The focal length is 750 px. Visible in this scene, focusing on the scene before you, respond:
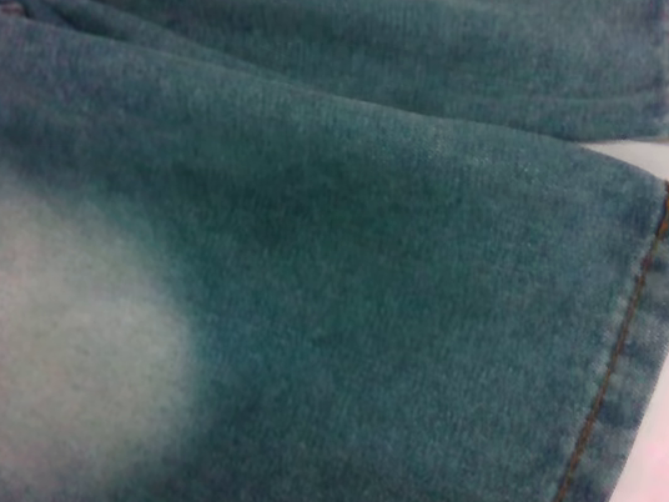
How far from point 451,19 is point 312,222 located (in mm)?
84

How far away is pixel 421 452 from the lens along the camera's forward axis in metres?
0.215

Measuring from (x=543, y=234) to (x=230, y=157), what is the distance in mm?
100

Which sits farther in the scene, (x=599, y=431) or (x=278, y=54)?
(x=278, y=54)

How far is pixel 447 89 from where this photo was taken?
0.248 m

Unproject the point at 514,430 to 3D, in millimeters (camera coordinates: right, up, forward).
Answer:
(51, -51, 215)

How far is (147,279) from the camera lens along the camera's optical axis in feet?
0.788

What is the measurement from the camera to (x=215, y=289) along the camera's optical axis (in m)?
0.237

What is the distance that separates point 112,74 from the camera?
23.3 cm

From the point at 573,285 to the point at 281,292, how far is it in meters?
0.088

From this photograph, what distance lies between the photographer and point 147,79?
0.234 meters

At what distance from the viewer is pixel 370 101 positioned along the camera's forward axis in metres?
0.252

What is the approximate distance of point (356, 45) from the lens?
25.8 centimetres

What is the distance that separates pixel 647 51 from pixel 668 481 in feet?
0.433

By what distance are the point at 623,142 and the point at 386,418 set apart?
11.3 centimetres

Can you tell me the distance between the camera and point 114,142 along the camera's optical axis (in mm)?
248

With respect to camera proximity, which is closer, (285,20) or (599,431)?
(599,431)

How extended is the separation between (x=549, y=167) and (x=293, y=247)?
81mm

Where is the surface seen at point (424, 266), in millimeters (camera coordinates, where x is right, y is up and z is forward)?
(28, -5, 230)

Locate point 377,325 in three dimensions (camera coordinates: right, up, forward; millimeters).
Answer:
(13, -22, 227)
